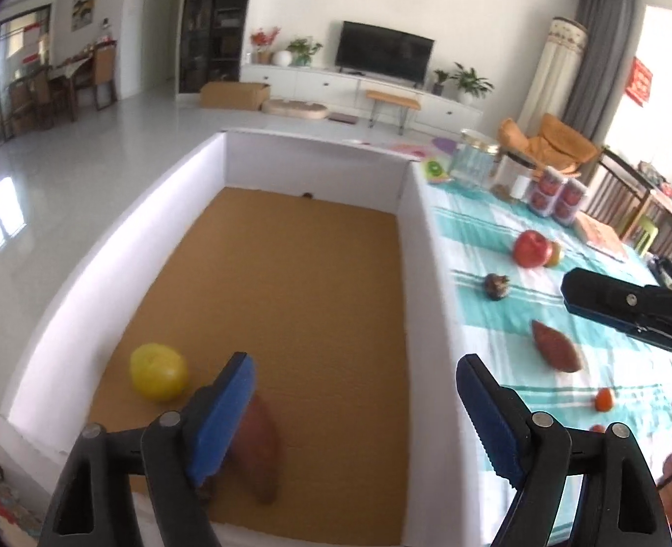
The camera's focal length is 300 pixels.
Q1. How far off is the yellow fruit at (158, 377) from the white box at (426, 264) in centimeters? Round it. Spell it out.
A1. Twenty-six centimetres.

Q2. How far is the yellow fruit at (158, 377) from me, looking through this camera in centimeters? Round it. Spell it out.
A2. Twenty centimetres.

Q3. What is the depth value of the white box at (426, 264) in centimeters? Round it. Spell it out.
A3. Twenty-eight centimetres.

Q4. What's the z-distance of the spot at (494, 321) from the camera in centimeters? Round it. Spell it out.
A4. Thirty-five centimetres.

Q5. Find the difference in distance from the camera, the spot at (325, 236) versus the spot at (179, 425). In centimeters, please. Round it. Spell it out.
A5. Thirty-four centimetres.

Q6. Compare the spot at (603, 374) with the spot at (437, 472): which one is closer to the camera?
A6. The spot at (437, 472).

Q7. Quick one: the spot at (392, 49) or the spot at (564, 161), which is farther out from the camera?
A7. The spot at (392, 49).

